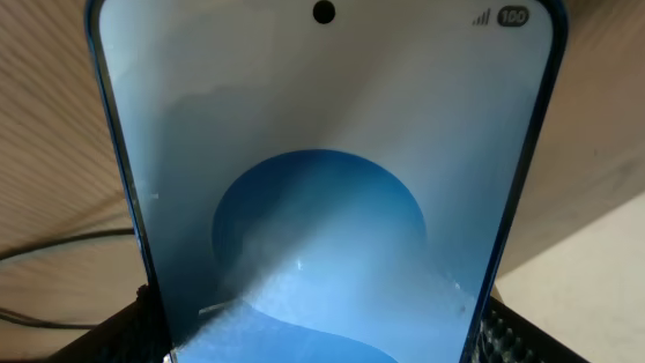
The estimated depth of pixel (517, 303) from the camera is 84 centimetres.
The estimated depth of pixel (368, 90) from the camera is 6 centimetres.
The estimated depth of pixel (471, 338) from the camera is 9 centimetres.
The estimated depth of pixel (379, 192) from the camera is 7 centimetres.
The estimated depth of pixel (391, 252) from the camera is 8 centimetres.
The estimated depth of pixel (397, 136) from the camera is 7 centimetres.
